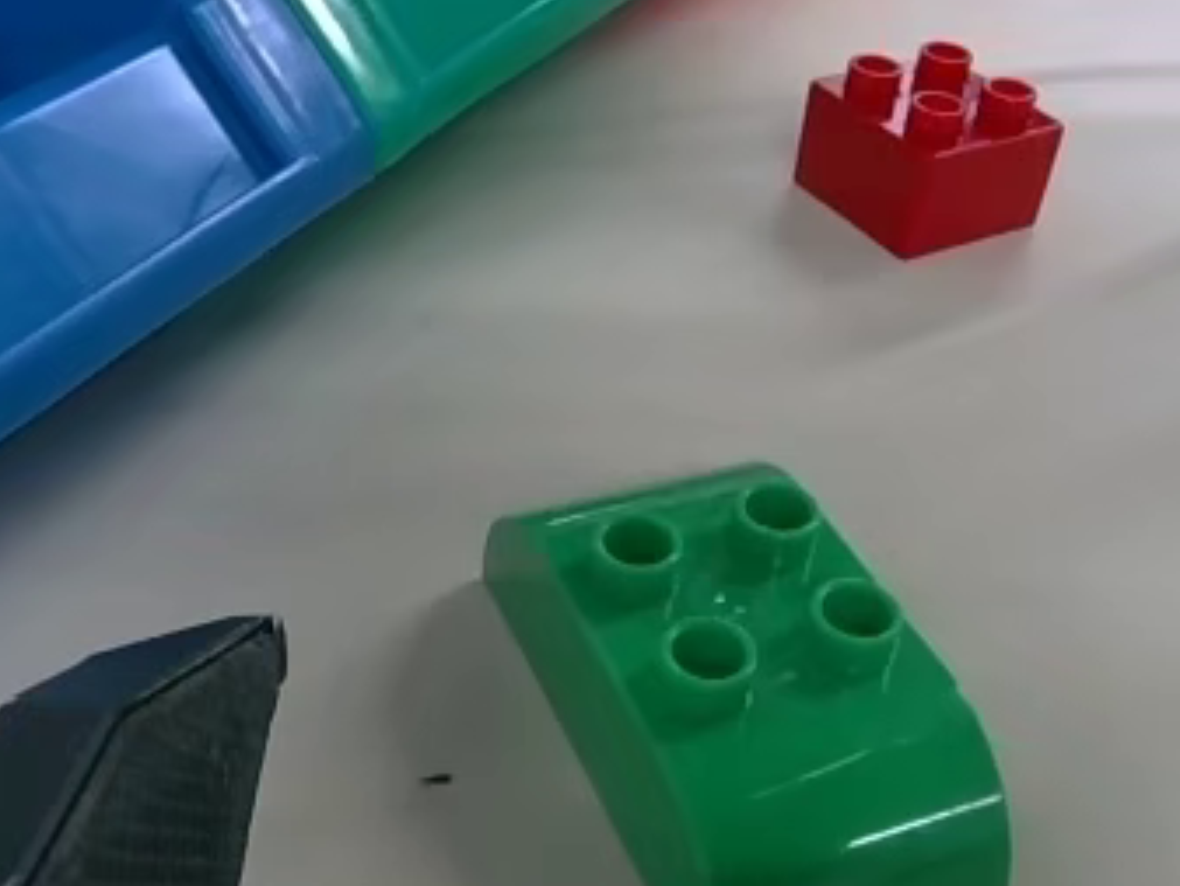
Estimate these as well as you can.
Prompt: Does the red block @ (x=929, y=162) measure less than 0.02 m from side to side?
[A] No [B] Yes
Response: [A]

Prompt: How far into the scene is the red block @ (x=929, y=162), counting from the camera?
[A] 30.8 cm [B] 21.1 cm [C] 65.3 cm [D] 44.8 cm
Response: [B]

